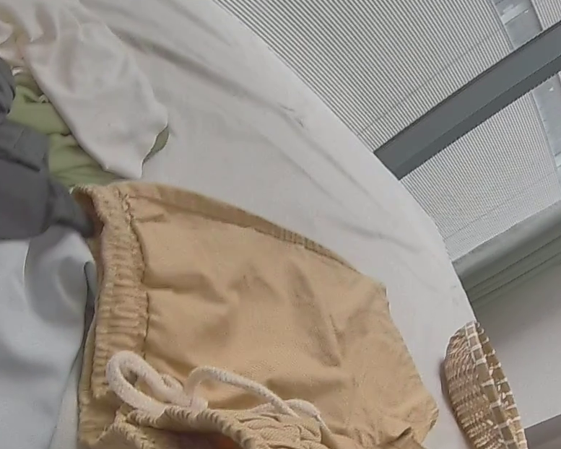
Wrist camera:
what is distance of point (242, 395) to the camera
0.210 m
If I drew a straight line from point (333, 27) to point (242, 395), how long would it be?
1.281 m
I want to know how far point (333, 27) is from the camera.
1.218 m
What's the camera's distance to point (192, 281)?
0.234 m
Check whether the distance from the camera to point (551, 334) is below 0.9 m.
no
